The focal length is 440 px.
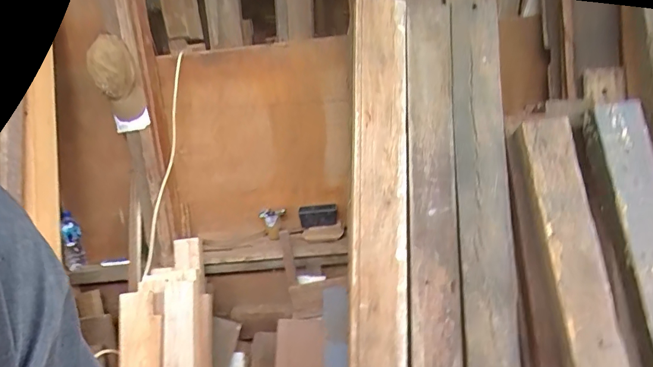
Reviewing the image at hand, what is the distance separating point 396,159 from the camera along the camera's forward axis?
1088mm

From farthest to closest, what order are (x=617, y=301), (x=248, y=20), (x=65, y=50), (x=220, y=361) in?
(x=248, y=20) → (x=220, y=361) → (x=65, y=50) → (x=617, y=301)

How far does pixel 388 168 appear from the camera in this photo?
110.4cm

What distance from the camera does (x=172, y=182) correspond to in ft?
5.028

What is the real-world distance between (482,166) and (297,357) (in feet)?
2.935

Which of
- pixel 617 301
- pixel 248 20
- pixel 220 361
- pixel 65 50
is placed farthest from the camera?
pixel 248 20

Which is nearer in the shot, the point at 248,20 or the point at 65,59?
the point at 65,59

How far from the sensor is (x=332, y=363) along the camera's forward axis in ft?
4.633

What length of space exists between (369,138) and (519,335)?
1.954ft

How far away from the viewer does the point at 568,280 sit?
0.976m

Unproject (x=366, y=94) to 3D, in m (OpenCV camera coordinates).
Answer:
(0.097, -0.214, 1.059)

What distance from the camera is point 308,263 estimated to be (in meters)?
1.543

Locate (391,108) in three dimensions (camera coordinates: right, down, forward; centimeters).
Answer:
(15.5, -17.9, 104.6)

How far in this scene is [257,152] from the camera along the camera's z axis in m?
1.446

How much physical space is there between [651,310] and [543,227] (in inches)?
10.97

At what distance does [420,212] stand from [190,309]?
0.765 metres

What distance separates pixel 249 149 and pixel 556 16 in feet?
4.676

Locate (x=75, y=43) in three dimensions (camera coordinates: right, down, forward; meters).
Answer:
(-0.772, -0.433, 1.354)

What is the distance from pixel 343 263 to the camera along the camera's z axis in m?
1.518

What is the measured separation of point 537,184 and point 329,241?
699 mm

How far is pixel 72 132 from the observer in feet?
4.920

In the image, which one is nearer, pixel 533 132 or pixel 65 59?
pixel 533 132

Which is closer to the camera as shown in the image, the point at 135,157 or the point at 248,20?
the point at 135,157
